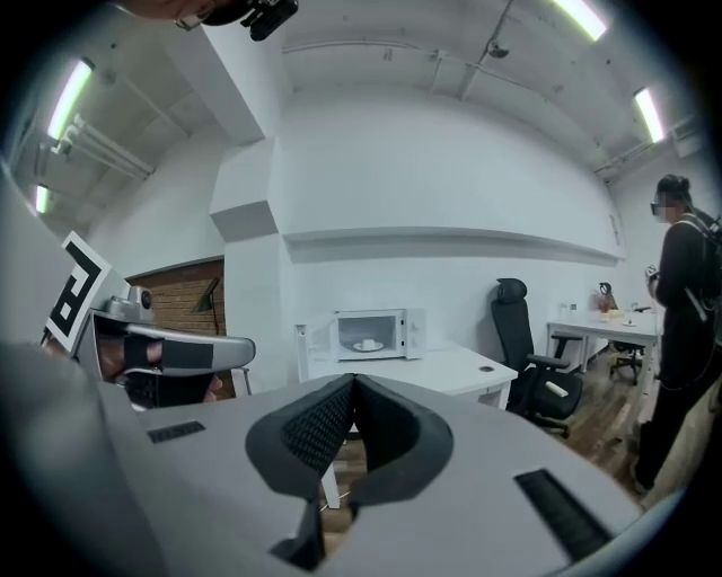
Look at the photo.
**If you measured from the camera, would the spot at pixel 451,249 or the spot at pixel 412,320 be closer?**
the spot at pixel 412,320

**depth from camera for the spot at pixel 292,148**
~94.5 cm

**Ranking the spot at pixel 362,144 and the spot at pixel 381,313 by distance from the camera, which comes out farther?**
the spot at pixel 362,144

